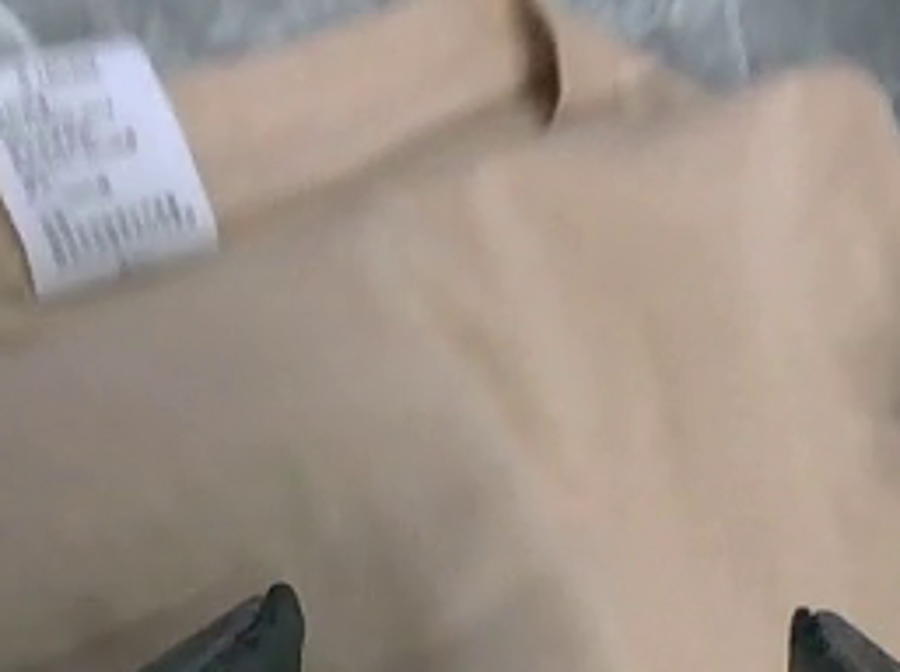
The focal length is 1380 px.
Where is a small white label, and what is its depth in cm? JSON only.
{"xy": [75, 127], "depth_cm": 18.4}
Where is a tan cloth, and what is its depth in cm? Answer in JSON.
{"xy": [572, 393], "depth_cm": 21.7}
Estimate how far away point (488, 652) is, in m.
0.201
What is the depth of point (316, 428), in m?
0.176
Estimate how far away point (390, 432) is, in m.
0.186
